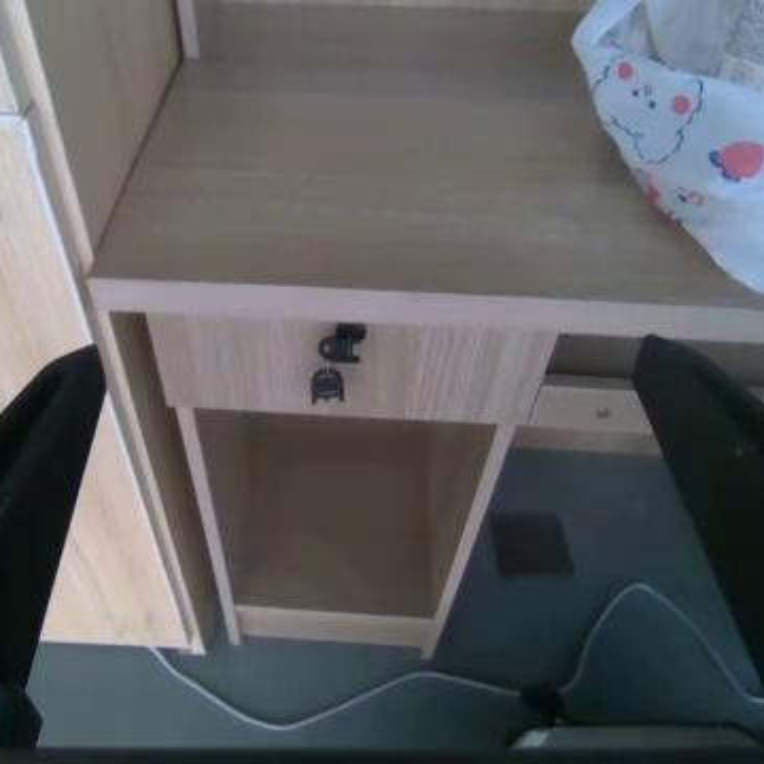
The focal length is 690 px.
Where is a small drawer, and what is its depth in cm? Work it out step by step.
Pixel: (436, 372)
Opposite edges: (158, 361), (539, 378)
Apparent span = √((539 - 158)² + (378 - 361)²) = 381 px
Physical span ≈ 29.0 cm
Distance = focal length × physical span / apparent span = 690 × 29.0 / 381 = 52.5 cm
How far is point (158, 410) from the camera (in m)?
0.62
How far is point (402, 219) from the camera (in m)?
0.50
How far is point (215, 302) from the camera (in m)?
0.47
